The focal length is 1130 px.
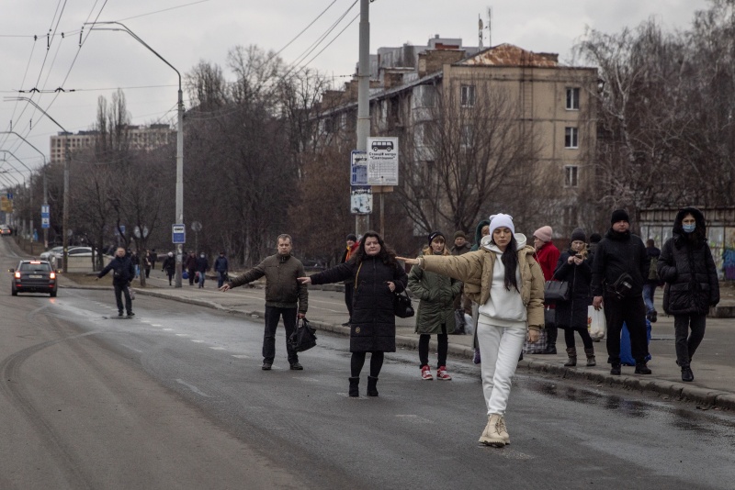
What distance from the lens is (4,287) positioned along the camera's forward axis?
2040 inches

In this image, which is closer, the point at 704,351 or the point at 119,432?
the point at 119,432

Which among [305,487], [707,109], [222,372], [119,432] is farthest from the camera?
[707,109]

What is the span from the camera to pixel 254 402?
11.2 metres

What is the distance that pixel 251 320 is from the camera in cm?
2705

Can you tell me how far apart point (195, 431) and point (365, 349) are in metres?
2.75

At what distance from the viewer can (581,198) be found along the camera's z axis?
5347cm

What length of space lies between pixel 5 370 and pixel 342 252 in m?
39.9

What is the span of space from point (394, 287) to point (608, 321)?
119 inches

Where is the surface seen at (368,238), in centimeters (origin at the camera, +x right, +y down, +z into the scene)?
(1, -7, 1170)

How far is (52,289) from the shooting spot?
4203 cm

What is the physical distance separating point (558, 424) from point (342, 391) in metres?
3.10

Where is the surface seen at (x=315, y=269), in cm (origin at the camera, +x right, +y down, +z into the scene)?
(-285, 134, 6222)

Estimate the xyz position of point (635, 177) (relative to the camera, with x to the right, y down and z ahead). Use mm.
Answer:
(12170, -3069, 51562)

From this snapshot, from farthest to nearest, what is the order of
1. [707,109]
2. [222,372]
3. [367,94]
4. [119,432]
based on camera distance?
[707,109] > [367,94] > [222,372] > [119,432]

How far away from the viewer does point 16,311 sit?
97.3ft

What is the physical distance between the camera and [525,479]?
7.43m

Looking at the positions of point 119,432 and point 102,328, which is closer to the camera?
point 119,432

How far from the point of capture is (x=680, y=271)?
12.8m

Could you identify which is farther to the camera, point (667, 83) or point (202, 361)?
point (667, 83)

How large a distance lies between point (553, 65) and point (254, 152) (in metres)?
18.8

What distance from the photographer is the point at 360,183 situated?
72.2 feet

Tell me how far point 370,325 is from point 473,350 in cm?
431
